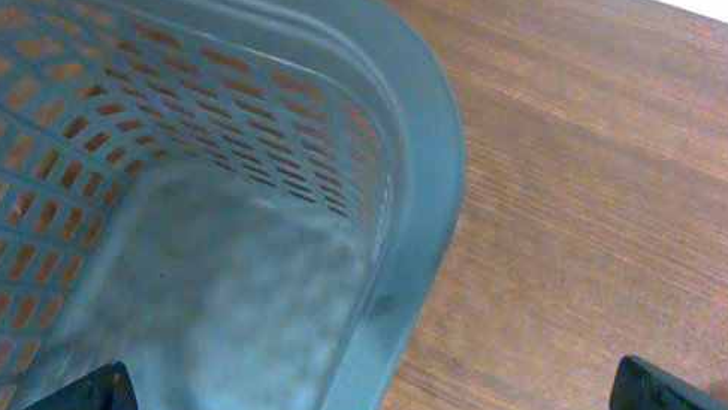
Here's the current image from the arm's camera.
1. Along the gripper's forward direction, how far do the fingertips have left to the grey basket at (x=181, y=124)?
about 25.9 cm
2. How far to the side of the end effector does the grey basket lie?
left: 13.5 cm
